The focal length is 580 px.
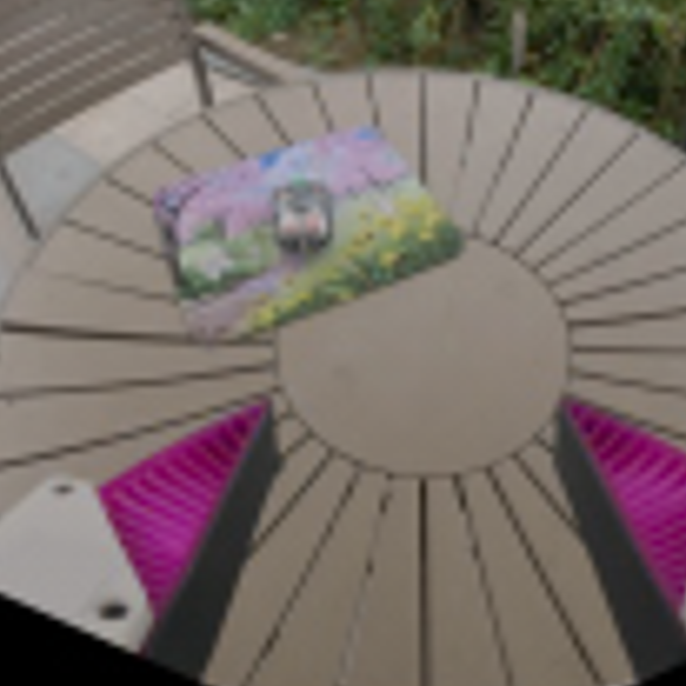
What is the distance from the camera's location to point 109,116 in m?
2.024

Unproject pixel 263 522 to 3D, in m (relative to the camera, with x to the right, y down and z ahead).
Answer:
(-0.061, 0.136, 0.417)

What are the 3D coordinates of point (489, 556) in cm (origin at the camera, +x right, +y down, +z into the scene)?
(9.8, 16.0, 39.6)

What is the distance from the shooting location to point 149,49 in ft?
3.348

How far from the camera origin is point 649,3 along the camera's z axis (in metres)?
1.310

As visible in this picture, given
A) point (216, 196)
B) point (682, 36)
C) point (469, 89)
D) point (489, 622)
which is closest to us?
point (489, 622)

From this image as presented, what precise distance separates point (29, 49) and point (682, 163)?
3.589 ft

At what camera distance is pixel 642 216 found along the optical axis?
0.560m

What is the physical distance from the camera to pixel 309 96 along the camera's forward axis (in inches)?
27.39

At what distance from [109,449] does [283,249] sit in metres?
0.250

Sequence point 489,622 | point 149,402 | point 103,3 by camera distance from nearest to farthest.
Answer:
point 489,622 < point 149,402 < point 103,3

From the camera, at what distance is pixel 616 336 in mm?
485

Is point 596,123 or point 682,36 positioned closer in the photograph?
point 596,123

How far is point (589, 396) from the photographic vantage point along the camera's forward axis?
0.458 meters

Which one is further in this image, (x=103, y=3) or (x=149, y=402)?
(x=103, y=3)

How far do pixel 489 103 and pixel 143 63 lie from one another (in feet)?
2.403

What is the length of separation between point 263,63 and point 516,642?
3.215 feet

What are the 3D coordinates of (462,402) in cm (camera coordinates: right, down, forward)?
(9.4, 5.1, 46.4)

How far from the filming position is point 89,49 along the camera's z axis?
0.944 meters

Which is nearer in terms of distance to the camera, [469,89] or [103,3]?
[469,89]

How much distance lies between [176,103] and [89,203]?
1.688 m

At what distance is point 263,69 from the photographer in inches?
37.95

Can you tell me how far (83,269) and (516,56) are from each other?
67.12 inches
